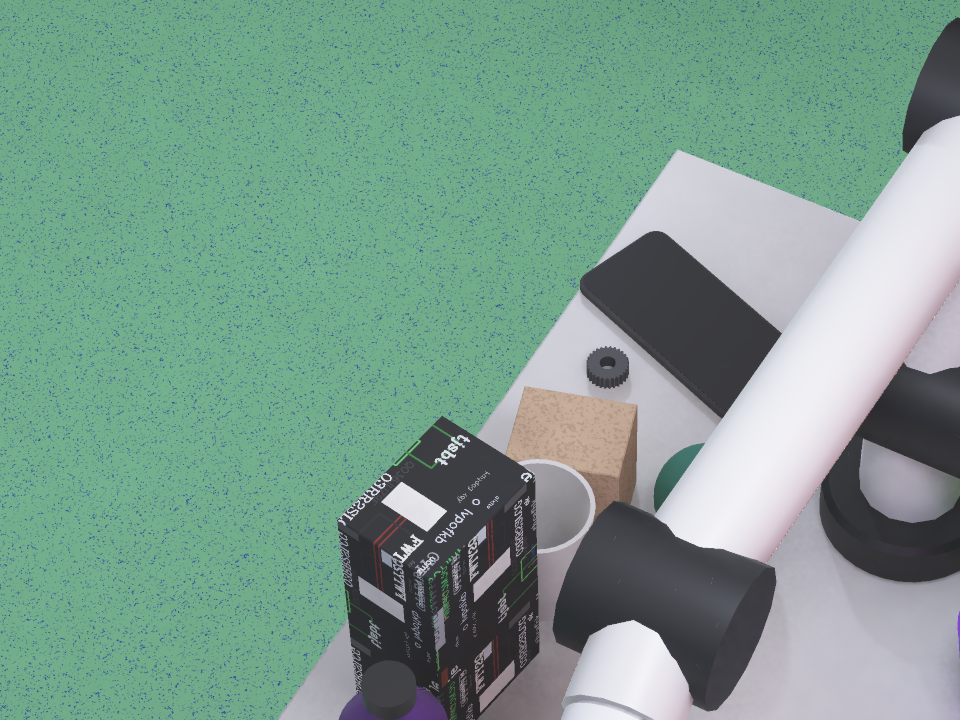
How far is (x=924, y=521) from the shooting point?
6.200ft

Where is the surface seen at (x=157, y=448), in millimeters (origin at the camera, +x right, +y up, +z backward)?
(-304, -84, -2941)

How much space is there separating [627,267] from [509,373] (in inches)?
36.77

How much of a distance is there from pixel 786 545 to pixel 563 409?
0.542ft

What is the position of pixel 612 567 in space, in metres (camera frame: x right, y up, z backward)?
(0.068, -0.107, -1.603)

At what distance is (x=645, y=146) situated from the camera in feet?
10.371

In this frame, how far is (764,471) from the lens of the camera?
163.1 cm

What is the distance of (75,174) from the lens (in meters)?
3.160

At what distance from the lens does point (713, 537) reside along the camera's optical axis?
161.5 centimetres

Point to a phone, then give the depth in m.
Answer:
(682, 317), 2.029 m

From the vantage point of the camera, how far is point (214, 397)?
9.767 feet

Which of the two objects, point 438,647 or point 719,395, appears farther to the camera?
point 719,395

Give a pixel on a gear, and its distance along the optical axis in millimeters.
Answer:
(607, 375), 1999 millimeters

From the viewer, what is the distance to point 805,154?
10.328ft

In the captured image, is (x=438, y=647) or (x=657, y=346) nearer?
(x=438, y=647)

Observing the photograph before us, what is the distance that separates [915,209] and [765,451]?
0.167 metres

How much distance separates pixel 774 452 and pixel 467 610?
8.76 inches

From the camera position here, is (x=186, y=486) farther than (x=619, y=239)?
Yes

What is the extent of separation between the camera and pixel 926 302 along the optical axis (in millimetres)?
1684
